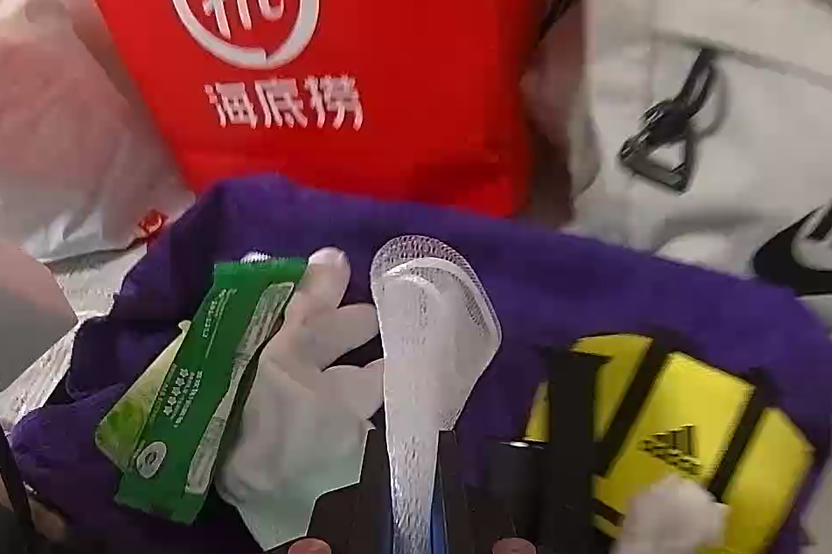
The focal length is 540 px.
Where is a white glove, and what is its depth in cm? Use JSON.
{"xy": [304, 418], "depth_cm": 18.0}
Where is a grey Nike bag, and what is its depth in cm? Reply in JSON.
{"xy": [800, 111], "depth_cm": 16.5}
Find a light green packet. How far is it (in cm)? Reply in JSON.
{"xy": [169, 431], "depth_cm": 20.2}
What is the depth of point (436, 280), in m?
0.142
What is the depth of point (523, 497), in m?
0.186
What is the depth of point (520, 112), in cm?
24.9
